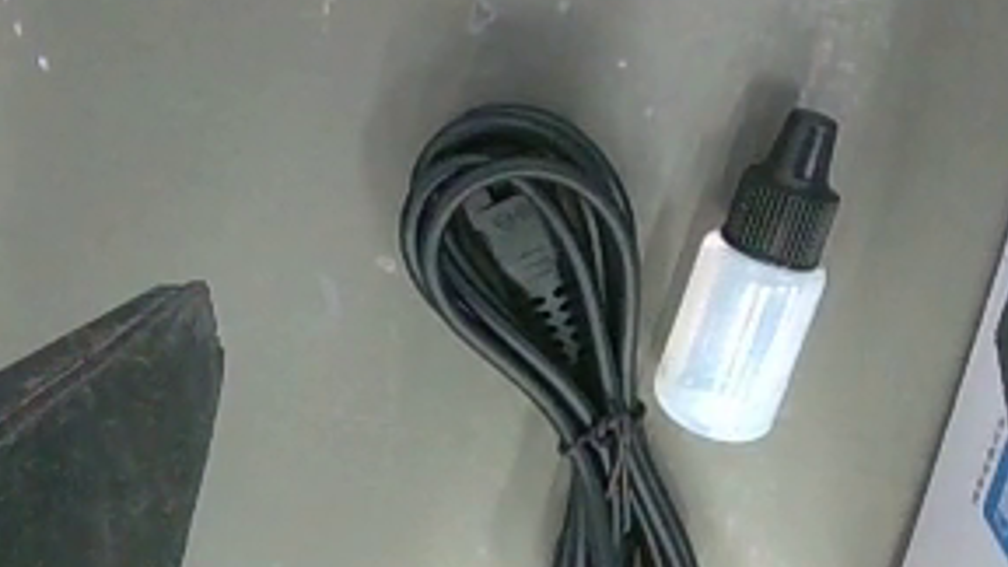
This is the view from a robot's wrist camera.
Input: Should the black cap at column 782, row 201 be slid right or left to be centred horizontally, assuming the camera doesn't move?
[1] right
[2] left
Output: 2
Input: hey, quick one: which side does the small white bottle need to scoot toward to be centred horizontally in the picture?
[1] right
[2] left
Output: 2
